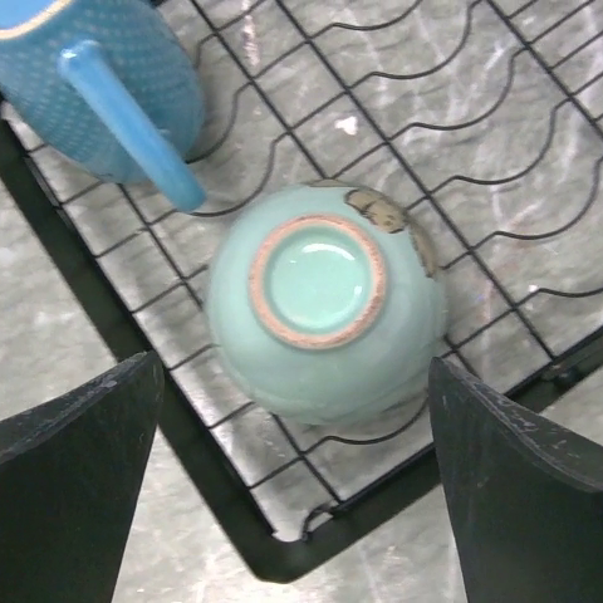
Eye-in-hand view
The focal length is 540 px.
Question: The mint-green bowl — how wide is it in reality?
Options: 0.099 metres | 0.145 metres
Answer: 0.099 metres

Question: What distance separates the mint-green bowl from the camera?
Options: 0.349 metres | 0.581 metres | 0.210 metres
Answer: 0.210 metres

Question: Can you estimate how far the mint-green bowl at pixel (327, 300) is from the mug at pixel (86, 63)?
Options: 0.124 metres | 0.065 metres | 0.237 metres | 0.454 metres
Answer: 0.124 metres

